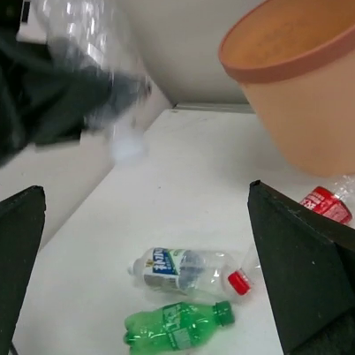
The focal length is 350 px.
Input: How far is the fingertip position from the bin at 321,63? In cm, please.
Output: 35.3
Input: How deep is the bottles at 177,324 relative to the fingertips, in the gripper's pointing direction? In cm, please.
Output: 3.7
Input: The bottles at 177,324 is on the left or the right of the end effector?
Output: right
